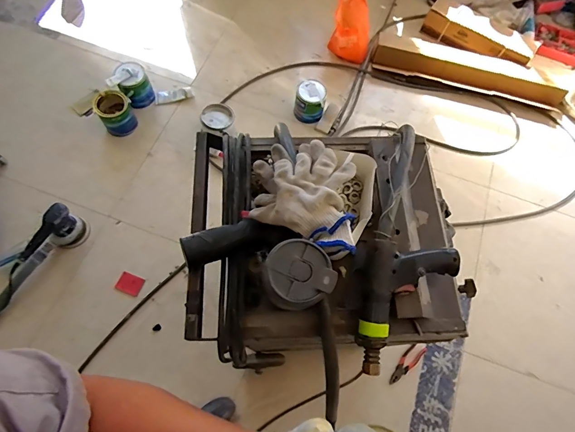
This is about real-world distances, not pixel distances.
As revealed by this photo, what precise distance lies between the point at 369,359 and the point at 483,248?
4.414 feet

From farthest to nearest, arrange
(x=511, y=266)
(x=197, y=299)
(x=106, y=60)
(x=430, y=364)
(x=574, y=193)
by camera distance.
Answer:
(x=106, y=60), (x=574, y=193), (x=511, y=266), (x=430, y=364), (x=197, y=299)

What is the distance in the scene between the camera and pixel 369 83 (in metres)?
2.04

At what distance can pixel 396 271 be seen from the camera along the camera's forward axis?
570 mm

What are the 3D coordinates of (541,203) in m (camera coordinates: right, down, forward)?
(1.247, -0.061, 1.772)

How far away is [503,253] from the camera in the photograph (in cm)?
164.9

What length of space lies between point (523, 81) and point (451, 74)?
0.38 m

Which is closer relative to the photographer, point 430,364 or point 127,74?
point 430,364

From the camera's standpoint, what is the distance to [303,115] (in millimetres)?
1840

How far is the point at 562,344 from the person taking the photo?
5.134ft

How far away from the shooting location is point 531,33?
2.19 meters

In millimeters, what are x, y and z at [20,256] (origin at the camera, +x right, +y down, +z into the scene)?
(-1037, 156, 1400)

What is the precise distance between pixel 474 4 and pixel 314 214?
8.078 feet

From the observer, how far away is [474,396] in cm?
150.6

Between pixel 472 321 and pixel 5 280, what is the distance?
6.468 feet

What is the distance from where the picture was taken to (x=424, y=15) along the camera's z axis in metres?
2.17

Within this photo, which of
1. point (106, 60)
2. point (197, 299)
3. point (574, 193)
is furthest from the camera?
point (106, 60)

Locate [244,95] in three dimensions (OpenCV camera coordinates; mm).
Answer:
(-229, -644, 1929)

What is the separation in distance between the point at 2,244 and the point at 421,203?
5.239 ft

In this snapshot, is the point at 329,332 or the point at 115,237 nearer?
the point at 329,332

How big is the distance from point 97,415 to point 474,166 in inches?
75.42

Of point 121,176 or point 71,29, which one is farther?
point 71,29

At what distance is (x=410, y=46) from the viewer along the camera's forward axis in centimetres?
201.2
